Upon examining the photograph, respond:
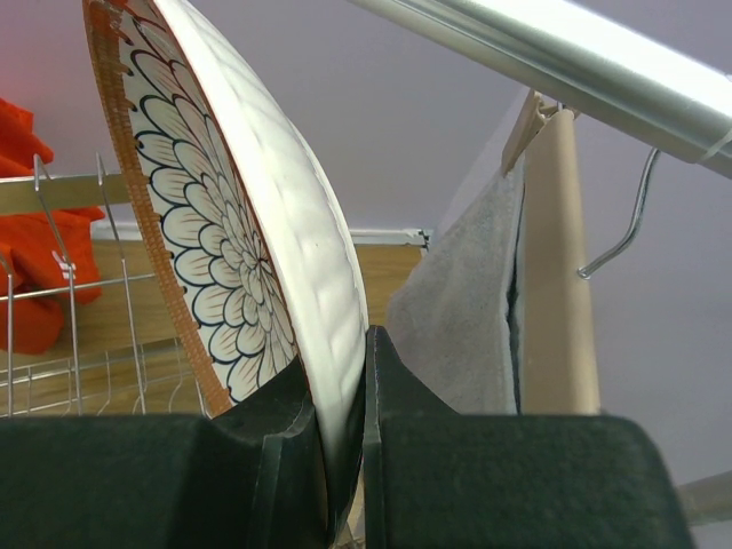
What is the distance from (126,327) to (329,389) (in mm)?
590

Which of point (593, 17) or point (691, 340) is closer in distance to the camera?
point (593, 17)

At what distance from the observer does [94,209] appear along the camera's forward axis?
475 millimetres

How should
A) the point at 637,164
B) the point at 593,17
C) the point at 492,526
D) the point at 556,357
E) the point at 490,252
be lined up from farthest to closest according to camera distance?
the point at 637,164
the point at 490,252
the point at 556,357
the point at 593,17
the point at 492,526

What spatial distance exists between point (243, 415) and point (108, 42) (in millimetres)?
160

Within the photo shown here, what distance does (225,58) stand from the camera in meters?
0.092

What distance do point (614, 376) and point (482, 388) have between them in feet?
0.916

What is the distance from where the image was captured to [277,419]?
7.4 cm

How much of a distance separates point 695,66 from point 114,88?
202 millimetres

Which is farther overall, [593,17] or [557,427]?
[593,17]

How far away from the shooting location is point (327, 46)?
1.624ft

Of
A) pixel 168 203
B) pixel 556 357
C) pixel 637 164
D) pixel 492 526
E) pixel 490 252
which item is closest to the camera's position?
pixel 492 526

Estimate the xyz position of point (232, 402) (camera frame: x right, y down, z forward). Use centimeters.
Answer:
(-7.1, 6.5, 23.2)

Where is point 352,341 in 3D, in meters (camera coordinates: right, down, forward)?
(-0.004, 0.014, 0.101)

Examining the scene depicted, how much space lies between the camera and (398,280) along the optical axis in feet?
2.461

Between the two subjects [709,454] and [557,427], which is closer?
[557,427]

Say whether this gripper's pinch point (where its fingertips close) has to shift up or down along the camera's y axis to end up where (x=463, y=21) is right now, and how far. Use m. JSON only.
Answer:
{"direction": "up", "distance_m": 0.076}

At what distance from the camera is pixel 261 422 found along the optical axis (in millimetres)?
73

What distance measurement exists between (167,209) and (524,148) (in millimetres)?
186

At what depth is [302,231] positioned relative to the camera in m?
0.085

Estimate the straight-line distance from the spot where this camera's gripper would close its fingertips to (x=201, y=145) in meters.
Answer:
0.111

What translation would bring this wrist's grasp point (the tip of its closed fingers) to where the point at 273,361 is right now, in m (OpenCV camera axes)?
(-0.039, 0.021, 0.066)

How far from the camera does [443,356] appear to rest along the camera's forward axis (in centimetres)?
29.9

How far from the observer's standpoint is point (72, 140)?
541 millimetres

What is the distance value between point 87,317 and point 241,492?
638mm

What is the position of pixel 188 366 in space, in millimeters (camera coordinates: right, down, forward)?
(-235, 117, 581)

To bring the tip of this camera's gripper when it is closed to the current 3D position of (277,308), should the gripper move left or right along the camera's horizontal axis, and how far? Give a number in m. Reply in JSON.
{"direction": "left", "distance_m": 0.033}
